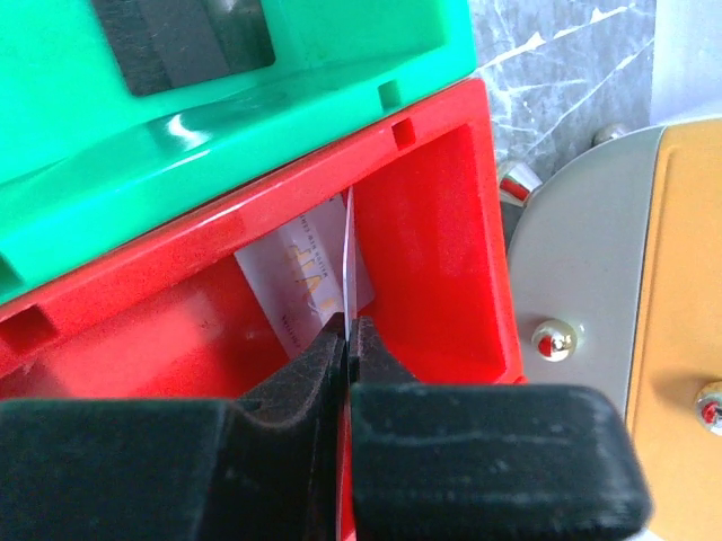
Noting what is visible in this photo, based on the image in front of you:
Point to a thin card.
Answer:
[337, 255]

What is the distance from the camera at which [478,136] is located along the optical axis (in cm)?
12.9

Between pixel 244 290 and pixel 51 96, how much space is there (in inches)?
3.50

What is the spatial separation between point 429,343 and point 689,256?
11.2 centimetres

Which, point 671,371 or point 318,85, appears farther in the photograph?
point 671,371

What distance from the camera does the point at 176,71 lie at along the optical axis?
0.478 ft

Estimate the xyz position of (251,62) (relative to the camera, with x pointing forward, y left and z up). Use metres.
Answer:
(0.159, 0.043, 0.074)

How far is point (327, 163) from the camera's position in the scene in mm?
100

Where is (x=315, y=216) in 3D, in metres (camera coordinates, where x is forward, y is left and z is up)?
(0.189, 0.023, 0.021)

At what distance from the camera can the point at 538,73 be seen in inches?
10.64

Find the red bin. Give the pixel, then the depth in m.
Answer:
[434, 225], 0.160 m

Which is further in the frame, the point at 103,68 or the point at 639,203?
the point at 639,203

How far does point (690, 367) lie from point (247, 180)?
0.205 m

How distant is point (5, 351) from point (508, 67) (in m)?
0.261

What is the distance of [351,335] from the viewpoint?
12.1cm

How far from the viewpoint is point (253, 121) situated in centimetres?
9.5

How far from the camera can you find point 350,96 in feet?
0.334

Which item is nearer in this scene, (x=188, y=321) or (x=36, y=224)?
(x=36, y=224)

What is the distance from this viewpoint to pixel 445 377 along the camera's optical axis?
18.1 centimetres
